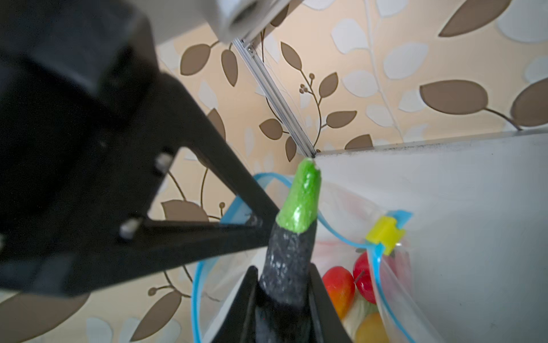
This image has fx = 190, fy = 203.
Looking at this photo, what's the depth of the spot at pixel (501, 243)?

Maybe 25.9 centimeters.

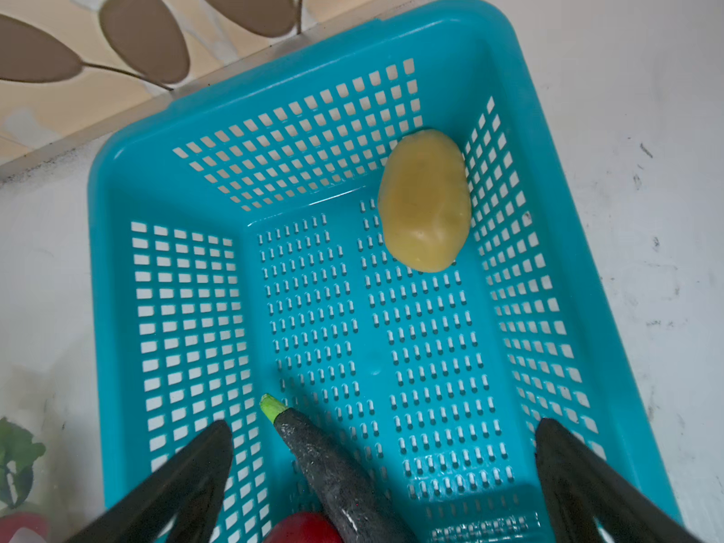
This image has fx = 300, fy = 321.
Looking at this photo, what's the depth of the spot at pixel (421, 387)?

Maybe 23.7 centimeters.

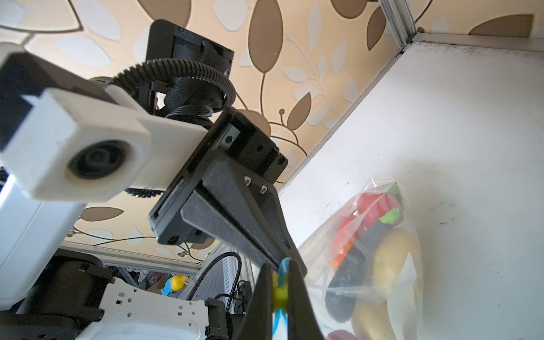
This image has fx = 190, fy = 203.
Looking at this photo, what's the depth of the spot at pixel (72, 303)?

Maybe 22.5 centimeters.

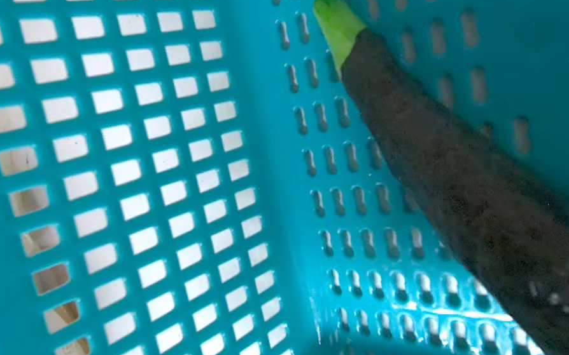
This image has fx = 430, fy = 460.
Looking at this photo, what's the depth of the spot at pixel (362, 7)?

Maybe 13.7 centimeters.

